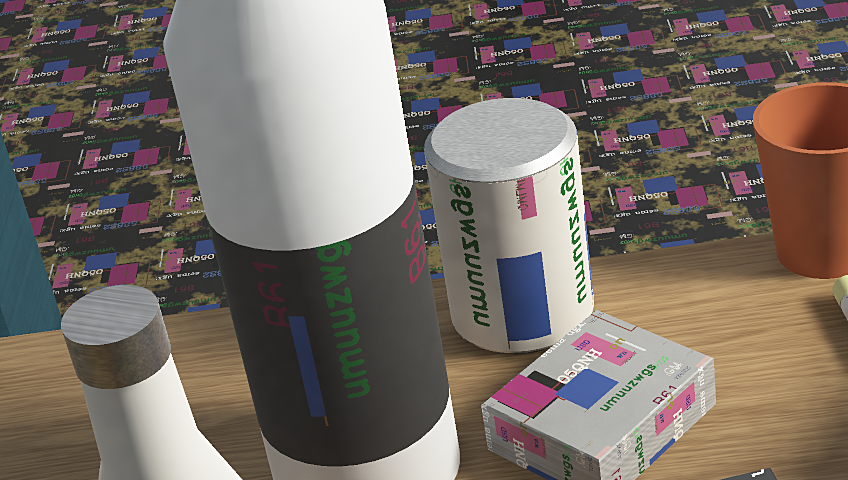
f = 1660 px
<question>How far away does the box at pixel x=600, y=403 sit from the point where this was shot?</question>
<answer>roughly 74.8 cm</answer>
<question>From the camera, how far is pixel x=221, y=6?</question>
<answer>roughly 61.4 cm</answer>
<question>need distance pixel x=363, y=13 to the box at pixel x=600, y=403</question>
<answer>roughly 22.4 cm</answer>
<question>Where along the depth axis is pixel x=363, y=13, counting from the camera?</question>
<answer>roughly 63.0 cm</answer>
